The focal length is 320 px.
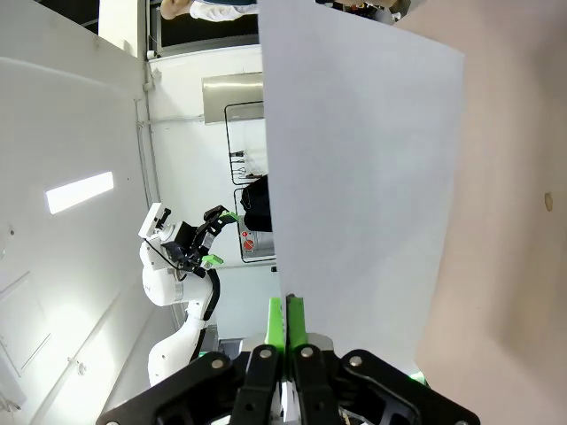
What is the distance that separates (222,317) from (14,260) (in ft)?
9.69

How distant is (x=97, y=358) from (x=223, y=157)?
2440mm

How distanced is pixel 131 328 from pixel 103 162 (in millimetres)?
1568

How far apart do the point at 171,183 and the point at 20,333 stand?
97.51 inches

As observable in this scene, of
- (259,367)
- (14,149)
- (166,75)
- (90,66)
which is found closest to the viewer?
(259,367)

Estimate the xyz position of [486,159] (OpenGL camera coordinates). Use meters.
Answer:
(0.250, 0.075, -0.327)

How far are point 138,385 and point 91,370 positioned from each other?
0.86m

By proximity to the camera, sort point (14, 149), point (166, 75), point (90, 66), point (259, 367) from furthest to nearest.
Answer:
point (166, 75) > point (90, 66) > point (14, 149) > point (259, 367)

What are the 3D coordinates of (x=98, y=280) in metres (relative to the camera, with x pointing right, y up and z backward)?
(-1.482, -0.478, -2.362)

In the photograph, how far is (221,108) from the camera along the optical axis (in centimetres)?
338.1

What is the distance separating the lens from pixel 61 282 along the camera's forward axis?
1871 millimetres

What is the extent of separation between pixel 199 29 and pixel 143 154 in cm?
158.5

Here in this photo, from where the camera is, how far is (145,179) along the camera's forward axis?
10.935ft

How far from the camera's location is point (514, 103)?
259 mm

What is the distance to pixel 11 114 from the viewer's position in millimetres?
1368

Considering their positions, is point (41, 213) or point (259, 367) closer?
point (259, 367)

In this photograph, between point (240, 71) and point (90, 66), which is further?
point (240, 71)

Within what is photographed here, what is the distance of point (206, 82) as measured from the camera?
10.780ft

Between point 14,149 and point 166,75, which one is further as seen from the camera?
point 166,75

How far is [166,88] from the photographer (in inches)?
129.17

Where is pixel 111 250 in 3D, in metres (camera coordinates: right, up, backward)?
(-1.484, -0.247, -2.608)

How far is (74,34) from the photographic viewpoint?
1.82 meters

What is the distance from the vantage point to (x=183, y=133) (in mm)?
3433
